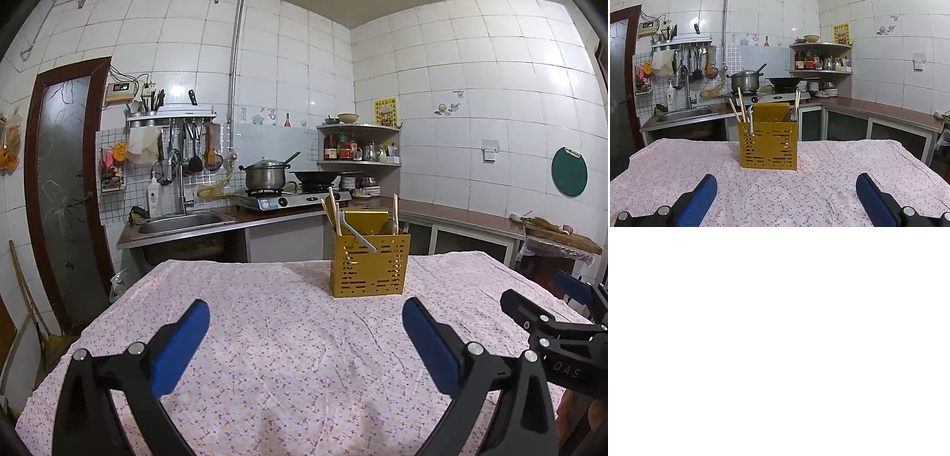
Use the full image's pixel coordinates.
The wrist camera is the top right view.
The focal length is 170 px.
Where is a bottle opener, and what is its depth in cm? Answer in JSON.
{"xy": [751, 121], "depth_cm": 40.8}
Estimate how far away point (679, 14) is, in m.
1.101
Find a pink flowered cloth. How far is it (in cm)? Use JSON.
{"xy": [812, 200], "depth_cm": 31.6}
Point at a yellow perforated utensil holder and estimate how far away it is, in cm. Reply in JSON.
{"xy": [769, 144], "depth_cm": 42.3}
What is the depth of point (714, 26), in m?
1.343
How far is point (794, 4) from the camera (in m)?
1.736
